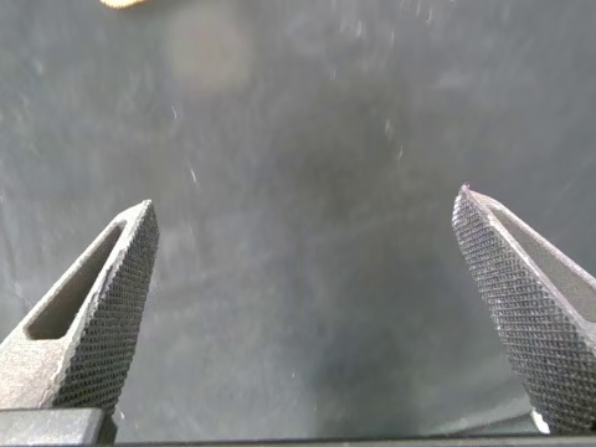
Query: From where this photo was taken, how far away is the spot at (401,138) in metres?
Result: approx. 0.348m
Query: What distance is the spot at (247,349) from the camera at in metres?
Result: approx. 0.313m
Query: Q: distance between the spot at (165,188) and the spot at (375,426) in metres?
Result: approx. 0.254m
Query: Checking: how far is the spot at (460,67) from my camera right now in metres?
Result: approx. 0.360m
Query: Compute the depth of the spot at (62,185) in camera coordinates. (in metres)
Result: approx. 0.346m
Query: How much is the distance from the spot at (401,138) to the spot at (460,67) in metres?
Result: approx. 0.086m
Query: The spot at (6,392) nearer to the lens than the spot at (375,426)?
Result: yes
